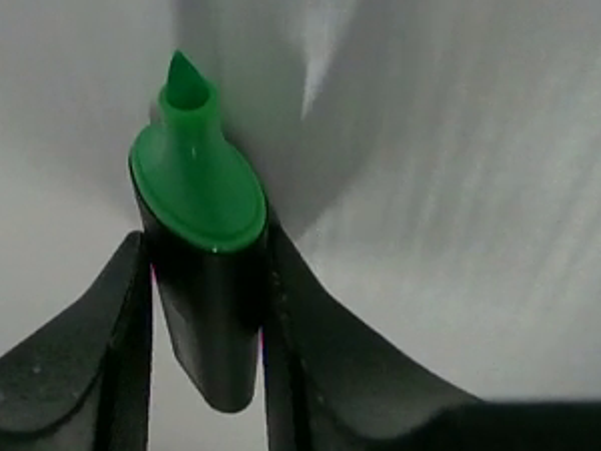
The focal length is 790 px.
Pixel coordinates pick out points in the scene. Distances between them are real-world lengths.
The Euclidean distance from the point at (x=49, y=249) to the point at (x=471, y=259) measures 3.7 inches.
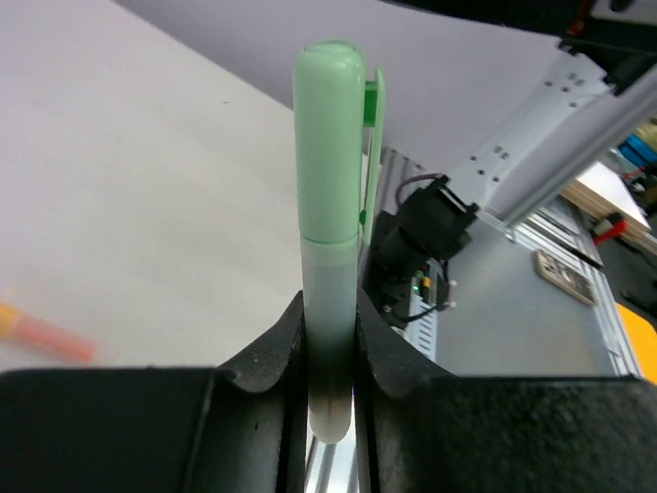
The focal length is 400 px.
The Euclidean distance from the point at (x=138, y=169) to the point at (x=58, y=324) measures 8.0 inches.
